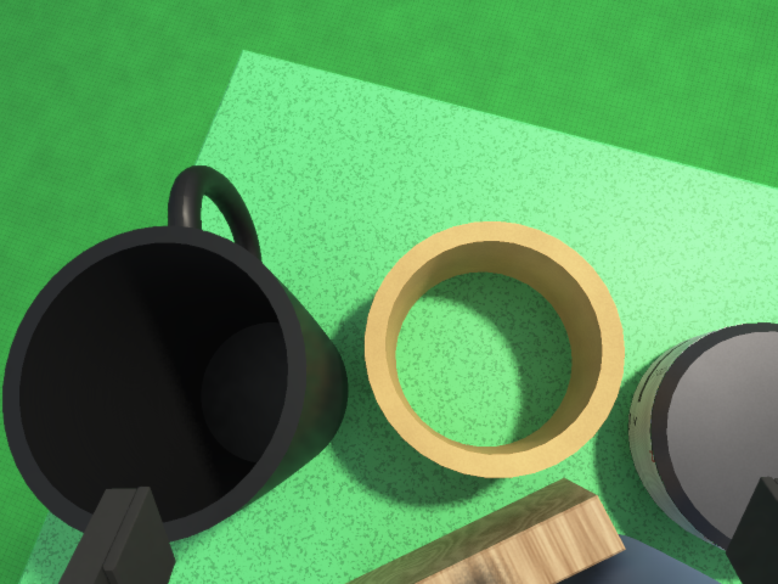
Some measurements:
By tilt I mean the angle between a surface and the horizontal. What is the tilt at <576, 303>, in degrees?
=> around 90 degrees
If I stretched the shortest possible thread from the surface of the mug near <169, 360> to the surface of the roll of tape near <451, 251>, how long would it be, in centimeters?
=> around 1.1 centimeters
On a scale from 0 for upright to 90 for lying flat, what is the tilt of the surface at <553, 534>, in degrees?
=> around 90 degrees
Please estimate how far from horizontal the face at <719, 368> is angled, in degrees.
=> around 0 degrees
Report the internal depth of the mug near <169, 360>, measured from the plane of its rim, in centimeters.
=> around 10.4 centimeters
